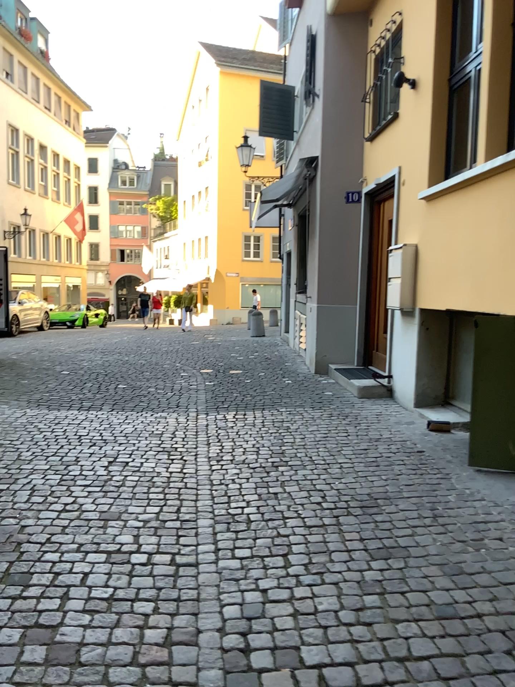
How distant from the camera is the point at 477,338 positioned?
388 cm

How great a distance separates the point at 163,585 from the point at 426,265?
3.52 m

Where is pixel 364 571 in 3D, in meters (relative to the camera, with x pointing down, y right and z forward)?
(1.04, 0.48, 2.52)

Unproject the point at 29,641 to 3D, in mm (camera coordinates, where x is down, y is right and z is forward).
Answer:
(1069, -794, 1994)

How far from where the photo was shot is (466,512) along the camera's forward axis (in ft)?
10.3

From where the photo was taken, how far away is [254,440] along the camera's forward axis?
15.5 ft

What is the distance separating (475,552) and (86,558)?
1.81 metres

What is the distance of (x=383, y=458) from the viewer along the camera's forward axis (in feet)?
13.6

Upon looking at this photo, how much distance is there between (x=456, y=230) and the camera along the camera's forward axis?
4520 millimetres

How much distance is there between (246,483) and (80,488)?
3.39ft

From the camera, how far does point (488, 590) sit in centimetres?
236

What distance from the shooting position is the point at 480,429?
12.7 ft

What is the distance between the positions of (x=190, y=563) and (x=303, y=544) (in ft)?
1.86

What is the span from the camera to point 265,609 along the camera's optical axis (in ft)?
7.38

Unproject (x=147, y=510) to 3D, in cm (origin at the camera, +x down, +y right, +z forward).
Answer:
(98, -61, 321)

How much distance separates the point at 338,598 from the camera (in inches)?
91.1

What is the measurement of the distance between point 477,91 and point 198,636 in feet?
13.3

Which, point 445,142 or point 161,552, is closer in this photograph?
point 161,552

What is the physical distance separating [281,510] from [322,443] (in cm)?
142
